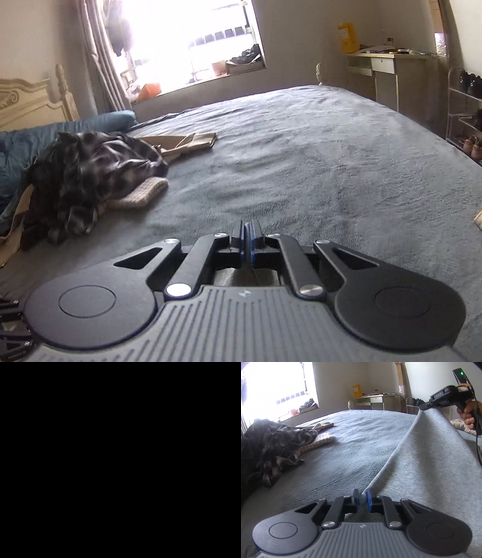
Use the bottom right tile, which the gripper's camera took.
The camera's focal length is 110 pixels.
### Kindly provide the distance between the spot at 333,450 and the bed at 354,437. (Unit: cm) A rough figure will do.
11cm

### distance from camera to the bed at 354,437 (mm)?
418mm

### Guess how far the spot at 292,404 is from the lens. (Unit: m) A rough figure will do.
1.96m

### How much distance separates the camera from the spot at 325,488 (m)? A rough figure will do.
0.20m

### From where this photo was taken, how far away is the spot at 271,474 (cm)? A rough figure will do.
25cm

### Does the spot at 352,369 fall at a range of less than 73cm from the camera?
no

